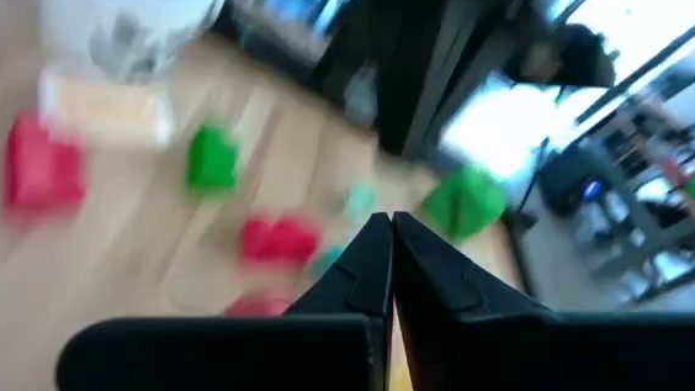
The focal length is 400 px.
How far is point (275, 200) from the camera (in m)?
0.402
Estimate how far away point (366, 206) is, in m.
0.453
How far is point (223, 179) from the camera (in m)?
0.348
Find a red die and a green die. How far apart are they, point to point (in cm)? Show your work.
Red die: at (46, 181), depth: about 25.0 cm
Green die: at (465, 205), depth: about 52.0 cm
Gap in the image plane: about 33.5 cm
Depth gap = 52.0 - 25.0 = 27.0 cm
Straight-line distance = sqrt(gap in the image plane^2 + depth gap^2) = sqrt(33.5^2 + 27.0^2) = 43.0 cm
